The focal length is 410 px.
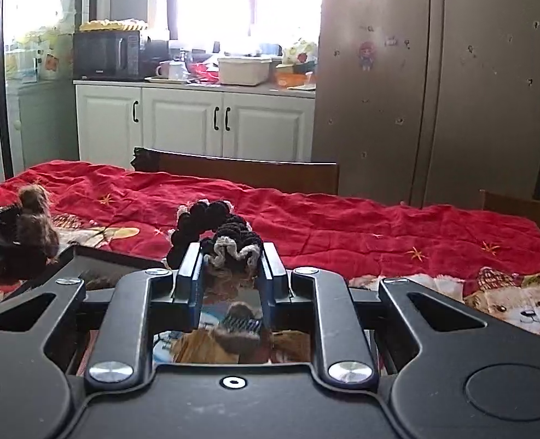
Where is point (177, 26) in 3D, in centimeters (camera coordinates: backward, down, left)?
(-223.3, -116.4, 55.5)

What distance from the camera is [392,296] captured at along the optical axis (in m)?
0.086

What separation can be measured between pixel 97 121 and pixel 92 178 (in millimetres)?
1593

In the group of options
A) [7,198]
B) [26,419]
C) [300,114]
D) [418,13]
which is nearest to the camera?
[26,419]

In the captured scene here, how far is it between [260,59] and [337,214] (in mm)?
1494

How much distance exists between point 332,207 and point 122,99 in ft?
5.599

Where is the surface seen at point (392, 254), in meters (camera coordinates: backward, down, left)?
(-0.520, 0.049, -0.161)

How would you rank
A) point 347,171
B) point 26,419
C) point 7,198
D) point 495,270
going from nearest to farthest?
1. point 26,419
2. point 495,270
3. point 7,198
4. point 347,171

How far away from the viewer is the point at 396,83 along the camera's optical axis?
133.3 cm

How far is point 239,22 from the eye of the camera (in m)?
2.150

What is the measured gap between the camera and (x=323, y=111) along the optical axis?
1439mm

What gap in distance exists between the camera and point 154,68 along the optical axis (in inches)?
80.54

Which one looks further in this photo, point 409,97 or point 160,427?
point 409,97

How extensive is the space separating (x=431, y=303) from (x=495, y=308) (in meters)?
0.398

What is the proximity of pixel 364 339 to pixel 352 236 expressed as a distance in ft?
1.658

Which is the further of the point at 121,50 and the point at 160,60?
the point at 160,60

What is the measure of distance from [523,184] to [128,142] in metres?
1.907

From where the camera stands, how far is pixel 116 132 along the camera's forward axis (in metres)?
2.068

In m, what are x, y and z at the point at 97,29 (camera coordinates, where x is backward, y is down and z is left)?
(-1.887, -1.010, 0.932)

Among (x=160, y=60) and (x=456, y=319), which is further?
(x=160, y=60)

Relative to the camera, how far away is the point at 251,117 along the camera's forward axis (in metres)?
1.874

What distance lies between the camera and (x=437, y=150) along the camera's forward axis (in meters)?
1.388

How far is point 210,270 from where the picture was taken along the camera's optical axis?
0.132 meters
